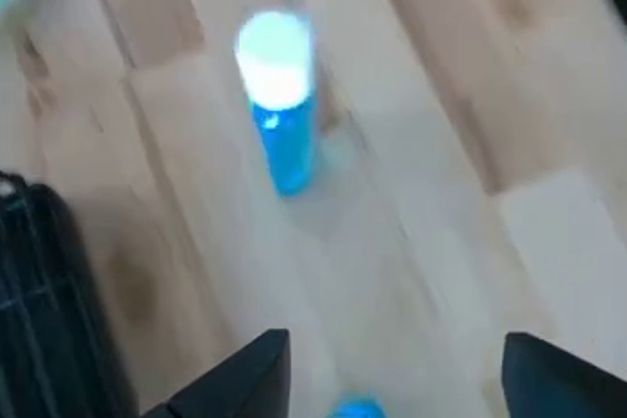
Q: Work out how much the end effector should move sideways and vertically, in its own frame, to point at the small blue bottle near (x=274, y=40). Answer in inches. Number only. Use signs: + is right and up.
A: [-1.2, 2.4]
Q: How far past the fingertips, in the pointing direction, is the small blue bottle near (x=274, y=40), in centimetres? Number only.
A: 8.7
